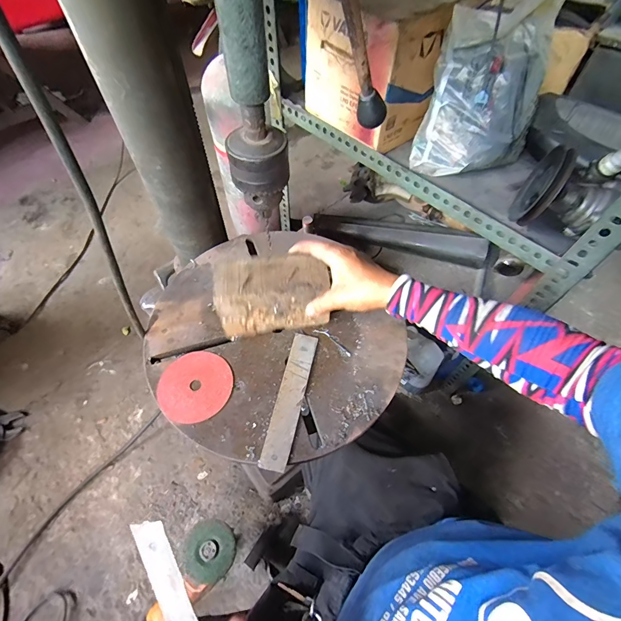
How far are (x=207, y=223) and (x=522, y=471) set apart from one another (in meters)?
0.873

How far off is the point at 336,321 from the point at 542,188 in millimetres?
342

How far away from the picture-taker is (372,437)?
608mm

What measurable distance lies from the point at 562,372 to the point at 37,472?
1.033m

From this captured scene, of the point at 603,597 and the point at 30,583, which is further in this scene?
the point at 30,583

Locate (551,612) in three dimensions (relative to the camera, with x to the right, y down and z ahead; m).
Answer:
(0.145, 0.181, 0.210)

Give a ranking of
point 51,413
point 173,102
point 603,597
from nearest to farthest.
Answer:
point 603,597 < point 173,102 < point 51,413

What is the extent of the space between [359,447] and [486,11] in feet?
2.146

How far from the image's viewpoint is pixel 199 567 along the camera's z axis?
2.042 feet

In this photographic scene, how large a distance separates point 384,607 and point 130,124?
582 mm

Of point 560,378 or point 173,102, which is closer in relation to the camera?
point 560,378

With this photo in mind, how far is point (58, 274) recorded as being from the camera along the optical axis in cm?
113.2

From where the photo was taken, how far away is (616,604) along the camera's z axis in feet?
0.628

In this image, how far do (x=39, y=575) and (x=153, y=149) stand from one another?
0.851m

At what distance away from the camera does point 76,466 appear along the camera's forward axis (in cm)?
81.4

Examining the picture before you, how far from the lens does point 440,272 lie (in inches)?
44.36

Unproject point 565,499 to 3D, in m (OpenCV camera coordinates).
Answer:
(0.564, 0.418, 0.773)

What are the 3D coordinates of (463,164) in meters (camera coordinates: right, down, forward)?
(0.250, -0.237, 0.573)

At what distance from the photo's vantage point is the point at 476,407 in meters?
0.874

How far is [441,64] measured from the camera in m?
0.526

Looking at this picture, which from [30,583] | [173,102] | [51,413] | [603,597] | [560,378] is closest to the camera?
[603,597]

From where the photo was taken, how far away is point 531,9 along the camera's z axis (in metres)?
0.475

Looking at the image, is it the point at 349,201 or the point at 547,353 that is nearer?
the point at 547,353
